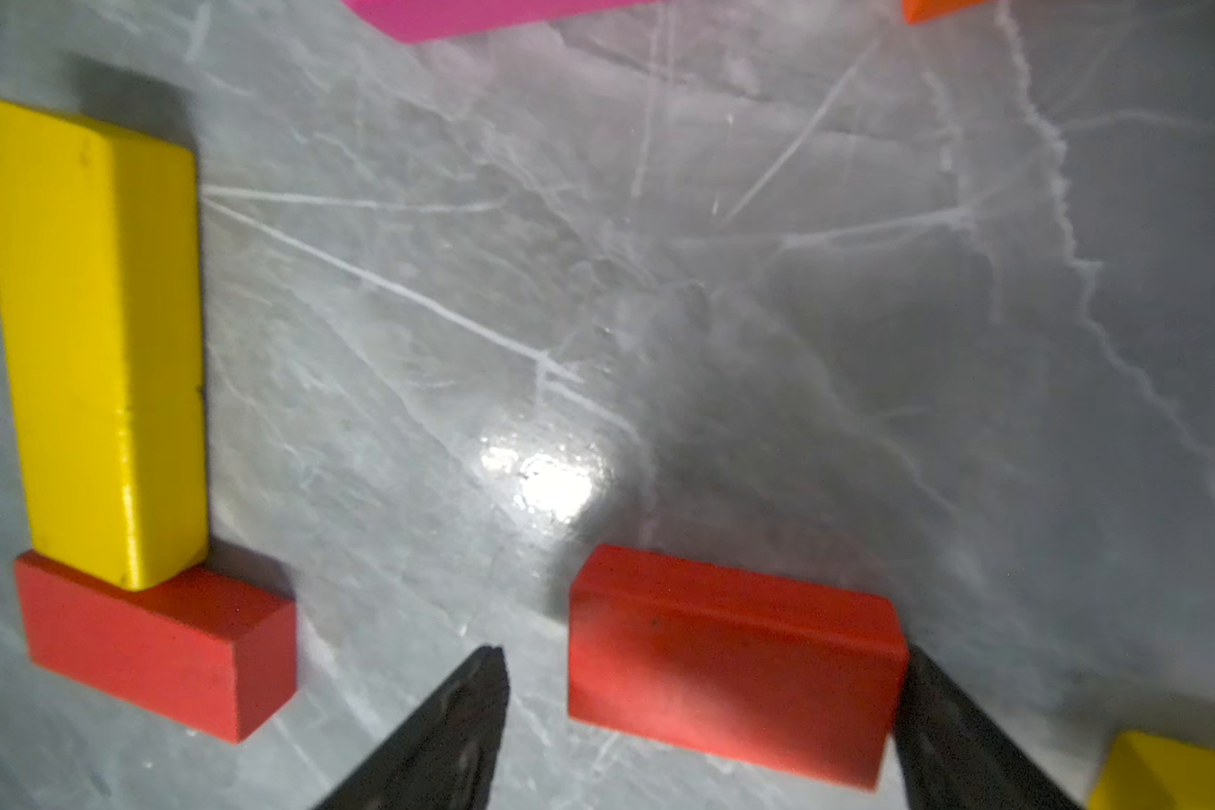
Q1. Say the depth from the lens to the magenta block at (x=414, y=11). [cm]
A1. 7.4 cm.

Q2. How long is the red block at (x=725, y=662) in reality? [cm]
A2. 5.9 cm.

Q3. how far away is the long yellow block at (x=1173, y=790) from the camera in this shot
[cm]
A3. 8.0 cm.

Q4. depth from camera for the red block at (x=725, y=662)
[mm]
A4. 87 mm.

